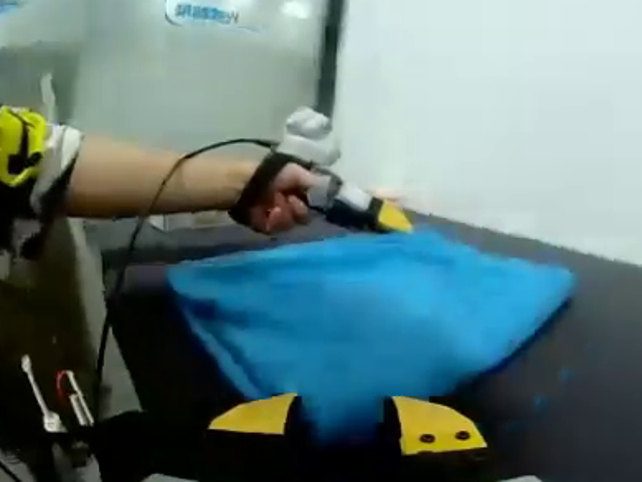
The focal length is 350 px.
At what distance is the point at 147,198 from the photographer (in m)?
0.351

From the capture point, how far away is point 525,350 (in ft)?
0.673

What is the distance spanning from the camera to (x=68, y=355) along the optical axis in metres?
0.822

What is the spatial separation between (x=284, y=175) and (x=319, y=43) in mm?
878

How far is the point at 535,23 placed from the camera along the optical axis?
0.522 meters

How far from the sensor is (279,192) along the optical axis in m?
0.398

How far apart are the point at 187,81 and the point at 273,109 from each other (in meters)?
0.288

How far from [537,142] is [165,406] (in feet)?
2.383

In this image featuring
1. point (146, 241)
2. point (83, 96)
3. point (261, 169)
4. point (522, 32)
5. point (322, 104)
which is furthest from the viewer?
point (322, 104)

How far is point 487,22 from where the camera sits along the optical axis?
613 mm

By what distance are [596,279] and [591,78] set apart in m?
0.400

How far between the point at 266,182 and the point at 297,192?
0.039 metres

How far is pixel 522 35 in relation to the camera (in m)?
0.555

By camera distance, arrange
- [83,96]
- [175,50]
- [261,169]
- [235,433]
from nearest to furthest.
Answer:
1. [235,433]
2. [261,169]
3. [83,96]
4. [175,50]

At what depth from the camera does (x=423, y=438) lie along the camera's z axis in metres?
0.080

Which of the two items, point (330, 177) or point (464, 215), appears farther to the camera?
point (464, 215)

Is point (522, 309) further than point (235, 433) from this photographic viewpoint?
Yes

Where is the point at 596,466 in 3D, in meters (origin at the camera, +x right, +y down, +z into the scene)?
(0.120, 0.103, 0.093)

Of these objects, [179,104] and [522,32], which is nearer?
[522,32]

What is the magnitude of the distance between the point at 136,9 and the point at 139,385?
0.953 m

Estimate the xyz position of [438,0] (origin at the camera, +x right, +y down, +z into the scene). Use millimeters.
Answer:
(291, -623, 706)

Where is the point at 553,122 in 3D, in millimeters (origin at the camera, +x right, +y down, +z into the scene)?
(453, -233, 545)

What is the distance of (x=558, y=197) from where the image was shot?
1.840ft
